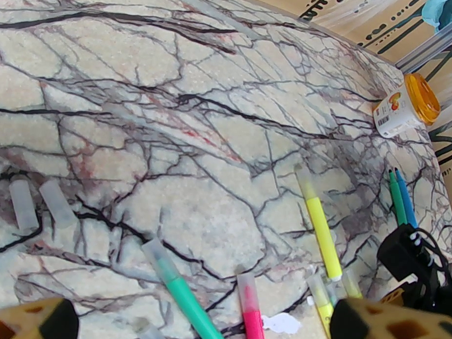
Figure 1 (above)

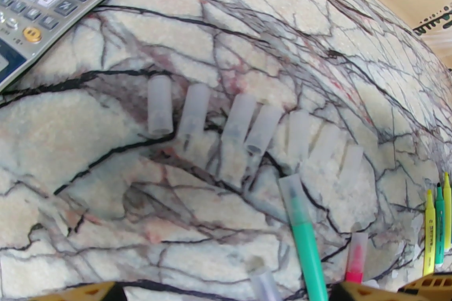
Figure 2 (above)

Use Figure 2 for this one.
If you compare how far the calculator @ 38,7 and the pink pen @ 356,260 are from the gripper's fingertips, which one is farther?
The calculator.
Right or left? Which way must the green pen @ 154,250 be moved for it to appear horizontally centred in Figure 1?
Right.
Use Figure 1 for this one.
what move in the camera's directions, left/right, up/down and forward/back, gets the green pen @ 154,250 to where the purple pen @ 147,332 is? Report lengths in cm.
Left by 0.3 centimetres, down by 5.9 centimetres and back by 3.0 centimetres.
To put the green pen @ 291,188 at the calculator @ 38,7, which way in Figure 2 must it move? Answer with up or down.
Up.
